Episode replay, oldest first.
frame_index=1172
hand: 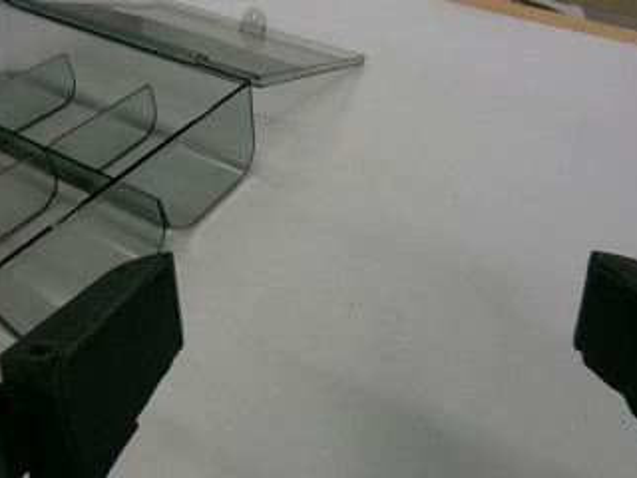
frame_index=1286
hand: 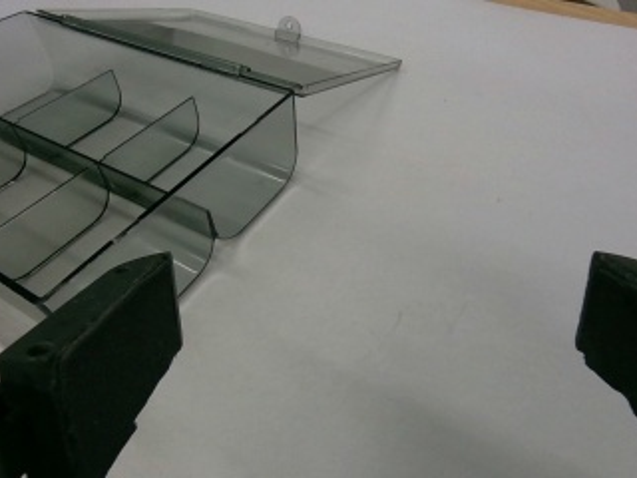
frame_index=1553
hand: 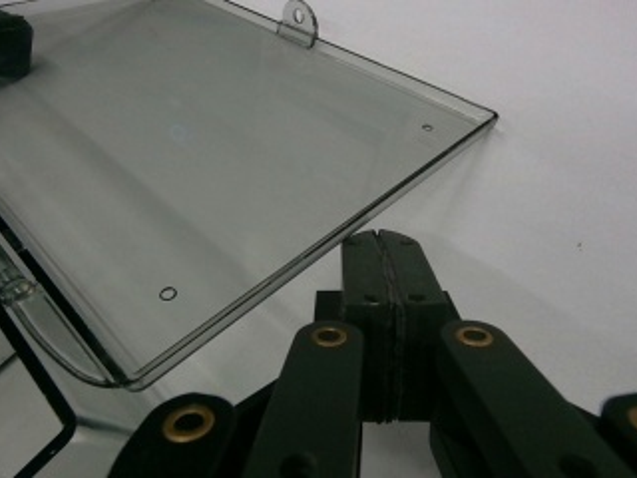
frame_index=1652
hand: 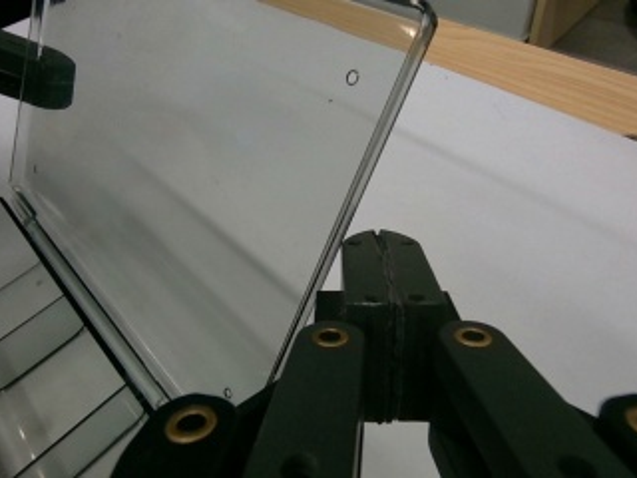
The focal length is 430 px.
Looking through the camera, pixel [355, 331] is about 7.1 cm away.
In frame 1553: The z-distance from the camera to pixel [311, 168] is 13.8 cm.
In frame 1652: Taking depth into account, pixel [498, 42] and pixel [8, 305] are 38.3 cm apart.
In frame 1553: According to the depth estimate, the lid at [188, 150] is 15.4 cm from the camera.
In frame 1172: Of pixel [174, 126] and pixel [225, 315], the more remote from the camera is pixel [174, 126].
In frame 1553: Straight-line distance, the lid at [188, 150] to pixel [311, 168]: 4.7 cm.
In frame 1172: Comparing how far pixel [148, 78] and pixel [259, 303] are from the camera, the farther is pixel [148, 78].
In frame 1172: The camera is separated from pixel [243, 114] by 18.5 cm.
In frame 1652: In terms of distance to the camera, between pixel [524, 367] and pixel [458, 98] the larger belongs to pixel [458, 98].
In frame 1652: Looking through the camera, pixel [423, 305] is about 7.6 cm away.
